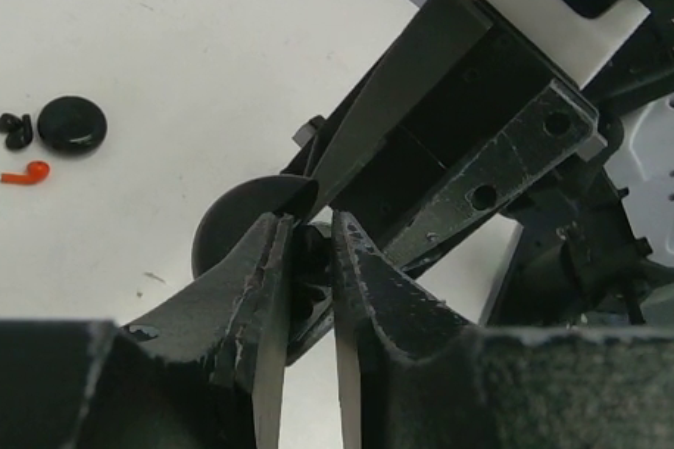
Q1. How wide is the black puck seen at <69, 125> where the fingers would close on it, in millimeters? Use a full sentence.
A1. The span of the black puck seen at <69, 125> from edge to edge is 48 millimeters.

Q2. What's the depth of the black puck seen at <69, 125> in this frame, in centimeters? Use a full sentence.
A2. Seen from the camera, the black puck seen at <69, 125> lies at a depth of 42.5 centimeters.

